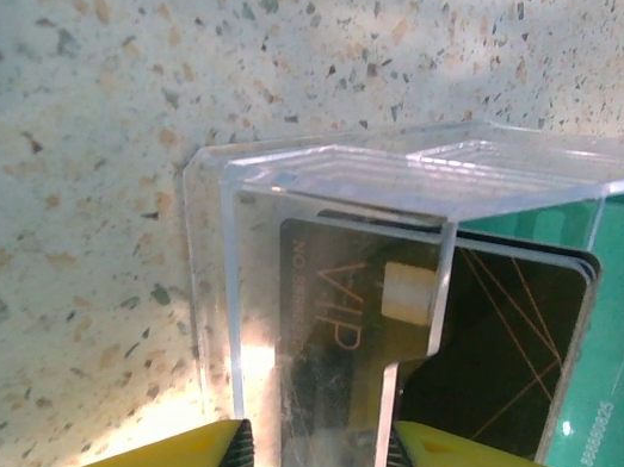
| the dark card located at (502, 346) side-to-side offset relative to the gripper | right: 3.3 cm |
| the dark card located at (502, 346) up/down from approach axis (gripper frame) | up: 2.4 cm |
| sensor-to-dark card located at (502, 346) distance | 8.2 cm |
